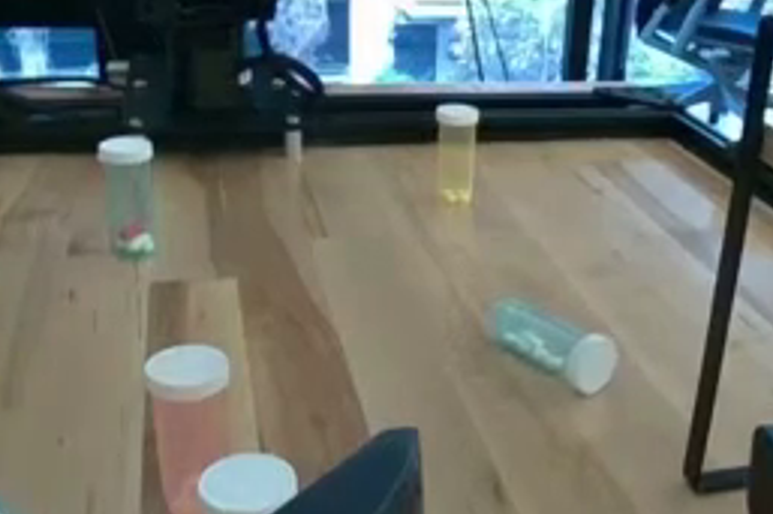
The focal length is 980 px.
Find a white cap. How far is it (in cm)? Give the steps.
Pixel: (184, 371)
Edge pixels: (145, 374), (230, 374)
Apparent span = 230 - 145 = 85 px
Physical span: about 2.7 cm
Distance from the camera = focal length * physical span / apparent span = 980 * 2.7 / 85 = 31.1 cm
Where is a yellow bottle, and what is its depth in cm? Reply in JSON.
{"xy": [452, 115], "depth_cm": 63.1}
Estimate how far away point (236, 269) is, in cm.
52.5
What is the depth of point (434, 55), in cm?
343.0
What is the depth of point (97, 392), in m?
0.409
